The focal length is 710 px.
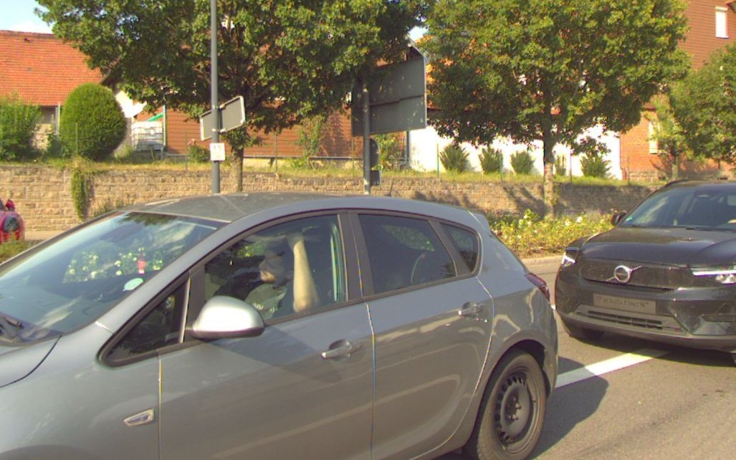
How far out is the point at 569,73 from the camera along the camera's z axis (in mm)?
17661

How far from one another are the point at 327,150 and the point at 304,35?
55.1 ft

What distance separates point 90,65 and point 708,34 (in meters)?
34.0

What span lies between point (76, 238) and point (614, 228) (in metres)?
5.42

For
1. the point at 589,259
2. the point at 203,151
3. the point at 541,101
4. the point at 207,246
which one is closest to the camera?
the point at 207,246

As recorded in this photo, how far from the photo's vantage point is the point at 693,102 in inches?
1002

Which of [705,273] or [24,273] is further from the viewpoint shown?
[705,273]

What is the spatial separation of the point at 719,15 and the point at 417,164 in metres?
19.6

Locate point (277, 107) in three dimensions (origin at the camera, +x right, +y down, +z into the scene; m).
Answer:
(-1.86, -2.42, 14.39)

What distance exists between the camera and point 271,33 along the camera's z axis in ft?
40.2

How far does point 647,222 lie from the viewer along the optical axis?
727cm

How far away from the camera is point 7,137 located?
20.6 metres

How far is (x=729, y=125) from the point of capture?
80.6 ft

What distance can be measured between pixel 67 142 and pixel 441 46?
12.2 m

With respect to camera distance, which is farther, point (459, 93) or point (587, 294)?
point (459, 93)

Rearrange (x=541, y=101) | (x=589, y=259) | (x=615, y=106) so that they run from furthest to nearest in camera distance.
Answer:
(x=615, y=106) > (x=541, y=101) > (x=589, y=259)

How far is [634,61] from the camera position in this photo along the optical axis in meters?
20.8

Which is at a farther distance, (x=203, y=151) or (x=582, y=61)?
(x=203, y=151)

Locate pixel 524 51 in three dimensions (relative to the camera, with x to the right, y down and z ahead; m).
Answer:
(3.69, -4.07, 17.00)

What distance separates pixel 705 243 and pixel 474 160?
84.2 feet

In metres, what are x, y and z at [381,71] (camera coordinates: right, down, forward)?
(0.25, -3.00, 13.90)

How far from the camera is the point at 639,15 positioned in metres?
16.7

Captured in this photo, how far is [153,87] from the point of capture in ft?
43.1
